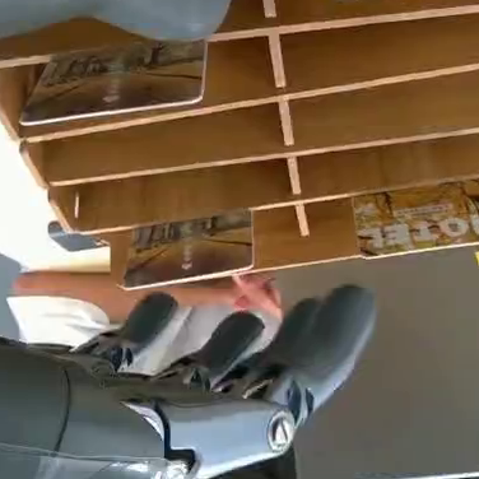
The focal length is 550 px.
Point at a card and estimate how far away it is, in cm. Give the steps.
Position in the image: (142, 75)
Opposite edges: (33, 90), (204, 68)
Span in pixels = √((204 − 33)² + (90 − 68)²) = 172 px
Actual span ≈ 5.4 cm
Depth = focal length × actual span / span in pixels = 550 × 5.4 / 172 = 17.3 cm
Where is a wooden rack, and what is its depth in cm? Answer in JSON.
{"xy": [446, 68], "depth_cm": 18.4}
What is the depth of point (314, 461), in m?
0.329
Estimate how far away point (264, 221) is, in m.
0.258
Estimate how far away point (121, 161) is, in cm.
21.9
